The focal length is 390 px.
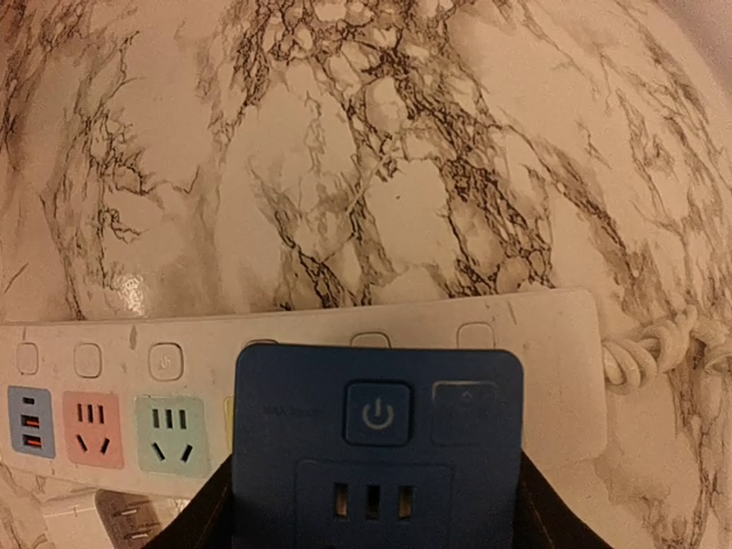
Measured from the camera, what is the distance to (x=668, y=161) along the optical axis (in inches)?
8.06

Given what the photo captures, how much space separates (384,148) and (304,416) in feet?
0.527

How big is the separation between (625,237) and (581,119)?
0.079m

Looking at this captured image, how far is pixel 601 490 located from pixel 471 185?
7.04 inches

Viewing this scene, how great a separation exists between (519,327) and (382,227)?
0.081 meters

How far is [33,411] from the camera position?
0.138 metres

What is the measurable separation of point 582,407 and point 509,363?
9.2 cm

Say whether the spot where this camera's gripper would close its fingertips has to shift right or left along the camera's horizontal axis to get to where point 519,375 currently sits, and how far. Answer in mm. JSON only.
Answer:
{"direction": "right", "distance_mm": 31}

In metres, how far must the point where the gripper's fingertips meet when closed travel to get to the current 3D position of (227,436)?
0.071

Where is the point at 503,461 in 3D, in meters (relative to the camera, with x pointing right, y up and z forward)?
(0.029, -0.037, 0.068)

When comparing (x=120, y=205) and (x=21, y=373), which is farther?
(x=120, y=205)

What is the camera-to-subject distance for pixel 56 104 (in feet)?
0.698

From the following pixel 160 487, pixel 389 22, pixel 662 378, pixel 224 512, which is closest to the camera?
pixel 224 512

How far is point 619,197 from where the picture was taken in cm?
19.7

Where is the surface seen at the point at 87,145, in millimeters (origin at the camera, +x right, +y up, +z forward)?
(-172, 80, 203)

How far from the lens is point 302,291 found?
18.4 cm

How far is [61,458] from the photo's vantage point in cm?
13.4

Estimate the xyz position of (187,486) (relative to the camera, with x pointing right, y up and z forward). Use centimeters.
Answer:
(-6.9, -8.7, 13.5)

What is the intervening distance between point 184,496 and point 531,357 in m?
0.152

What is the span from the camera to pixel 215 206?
0.634ft

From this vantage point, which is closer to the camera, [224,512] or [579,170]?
[224,512]

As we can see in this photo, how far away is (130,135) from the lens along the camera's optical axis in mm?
204

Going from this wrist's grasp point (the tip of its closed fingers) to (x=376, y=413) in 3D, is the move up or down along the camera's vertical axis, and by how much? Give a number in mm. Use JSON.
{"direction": "up", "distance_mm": 25}

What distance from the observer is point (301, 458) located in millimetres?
70

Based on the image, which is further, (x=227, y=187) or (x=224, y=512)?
(x=227, y=187)

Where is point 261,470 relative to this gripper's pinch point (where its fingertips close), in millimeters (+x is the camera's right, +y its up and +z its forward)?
(-20, 13, -24)

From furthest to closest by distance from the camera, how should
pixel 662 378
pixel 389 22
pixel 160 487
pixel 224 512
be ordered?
pixel 389 22
pixel 662 378
pixel 160 487
pixel 224 512
